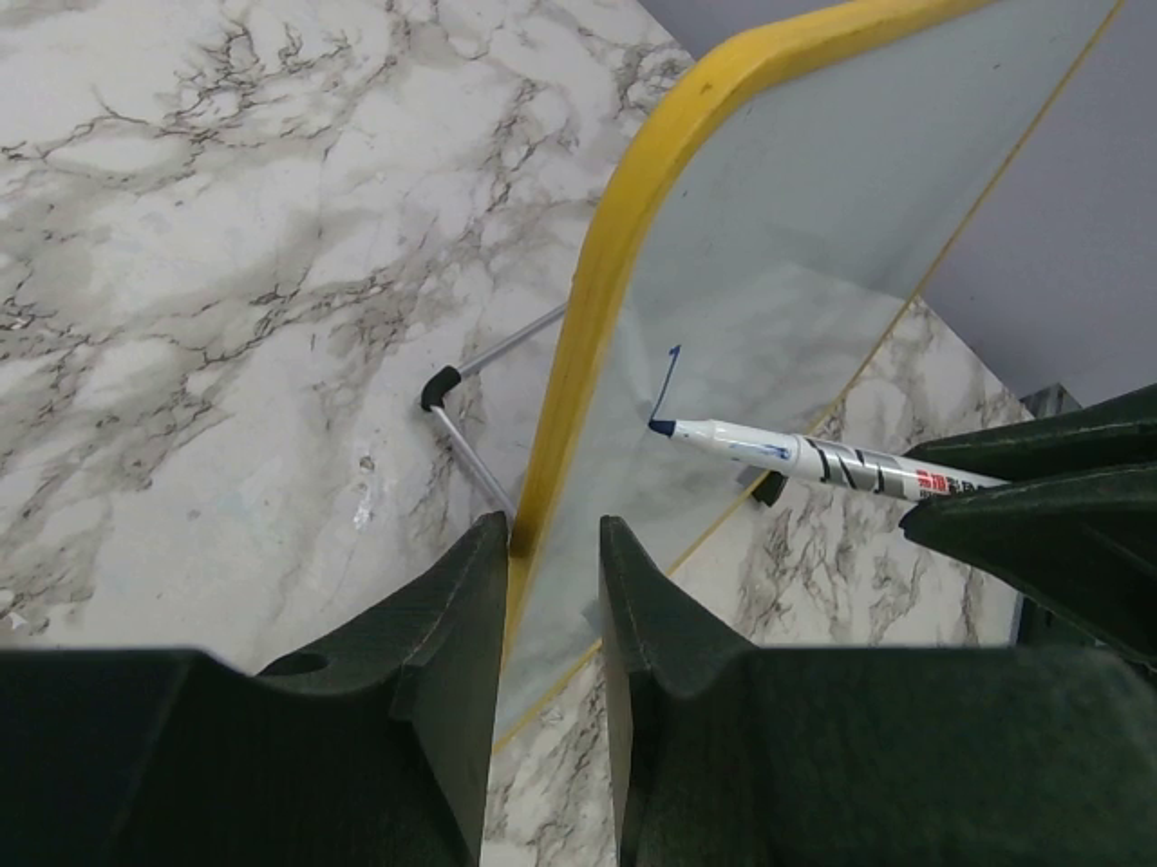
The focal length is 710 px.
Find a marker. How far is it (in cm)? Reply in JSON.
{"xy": [798, 456], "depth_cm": 15.8}
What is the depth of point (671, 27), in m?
0.61
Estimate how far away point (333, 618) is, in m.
0.30
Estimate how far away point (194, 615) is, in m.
0.27
